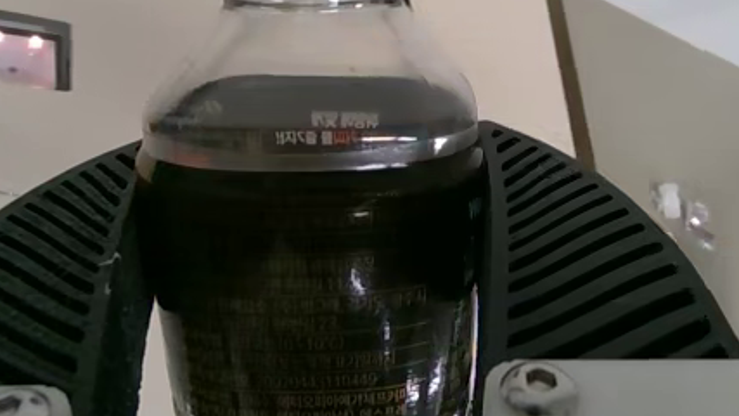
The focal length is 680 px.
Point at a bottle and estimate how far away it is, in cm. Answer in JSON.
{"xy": [308, 160], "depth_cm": 9.9}
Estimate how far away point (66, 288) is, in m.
0.089
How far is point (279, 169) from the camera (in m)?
0.099
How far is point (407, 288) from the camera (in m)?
0.104
